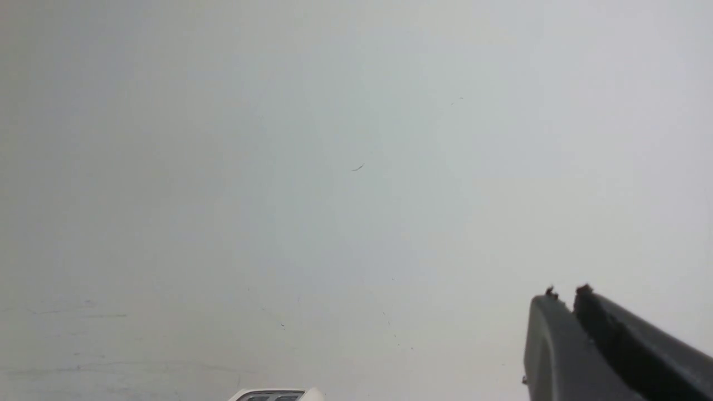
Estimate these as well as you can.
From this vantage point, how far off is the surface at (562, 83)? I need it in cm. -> Estimated at 61.2 centimetres.
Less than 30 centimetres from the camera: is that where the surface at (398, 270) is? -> no
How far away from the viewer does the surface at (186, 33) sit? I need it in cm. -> Close to 63.9 centimetres.
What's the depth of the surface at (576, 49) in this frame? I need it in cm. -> Roughly 60.7 centimetres from the viewpoint.
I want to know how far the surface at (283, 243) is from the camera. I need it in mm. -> 654 millimetres, roughly.
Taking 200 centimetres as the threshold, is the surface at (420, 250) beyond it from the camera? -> no
